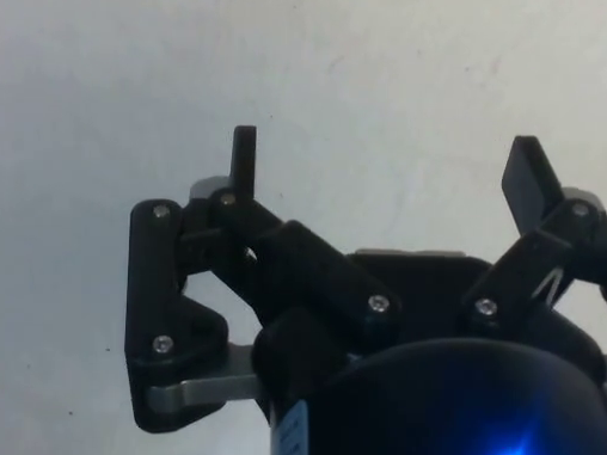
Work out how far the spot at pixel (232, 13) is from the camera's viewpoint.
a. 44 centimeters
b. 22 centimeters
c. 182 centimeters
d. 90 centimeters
a
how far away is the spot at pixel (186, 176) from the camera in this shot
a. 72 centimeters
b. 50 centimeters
b
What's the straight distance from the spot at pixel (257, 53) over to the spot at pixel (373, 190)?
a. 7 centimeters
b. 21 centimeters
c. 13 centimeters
c
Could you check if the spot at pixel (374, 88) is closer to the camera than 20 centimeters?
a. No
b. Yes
a
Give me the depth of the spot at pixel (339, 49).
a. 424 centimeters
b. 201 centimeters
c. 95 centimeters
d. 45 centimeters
d
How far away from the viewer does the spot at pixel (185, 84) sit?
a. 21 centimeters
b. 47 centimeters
b
